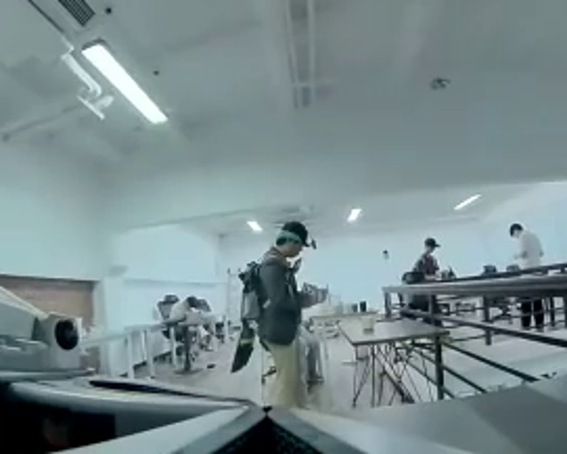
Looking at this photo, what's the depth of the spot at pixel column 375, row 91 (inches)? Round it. 147 in
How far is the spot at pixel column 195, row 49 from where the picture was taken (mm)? 2916 mm
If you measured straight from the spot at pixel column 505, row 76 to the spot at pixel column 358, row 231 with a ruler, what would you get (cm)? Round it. 313 cm
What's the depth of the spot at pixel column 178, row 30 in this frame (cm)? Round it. 264 cm
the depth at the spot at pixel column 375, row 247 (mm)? 5232 mm
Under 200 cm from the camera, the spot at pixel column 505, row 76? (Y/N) N
